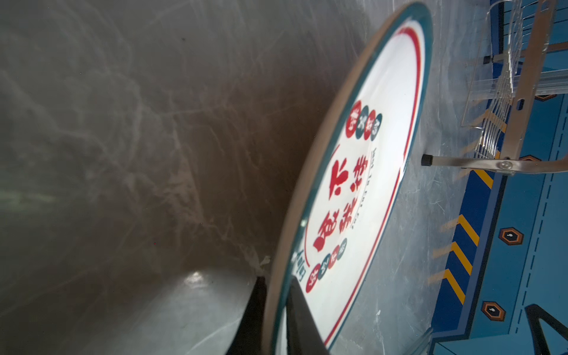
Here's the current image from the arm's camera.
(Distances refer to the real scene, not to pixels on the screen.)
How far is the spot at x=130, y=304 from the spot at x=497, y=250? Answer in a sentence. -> The segment joining the spot at x=130, y=304 and the spot at x=497, y=250 has a length of 850 millimeters.
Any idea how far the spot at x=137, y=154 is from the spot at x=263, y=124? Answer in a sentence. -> From the spot at x=137, y=154 to the spot at x=263, y=124 it is 57 millimeters.
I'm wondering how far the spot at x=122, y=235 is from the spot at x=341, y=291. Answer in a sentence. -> The segment joining the spot at x=341, y=291 and the spot at x=122, y=235 has a length of 170 millimeters.
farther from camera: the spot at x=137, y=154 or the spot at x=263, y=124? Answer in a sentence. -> Seen from the camera, of the spot at x=137, y=154 and the spot at x=263, y=124 the further one is the spot at x=263, y=124.
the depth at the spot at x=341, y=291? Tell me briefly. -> The spot at x=341, y=291 is at a depth of 175 millimeters.
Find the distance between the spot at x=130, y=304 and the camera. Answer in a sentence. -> The spot at x=130, y=304 lies at roughly 82 millimeters from the camera.
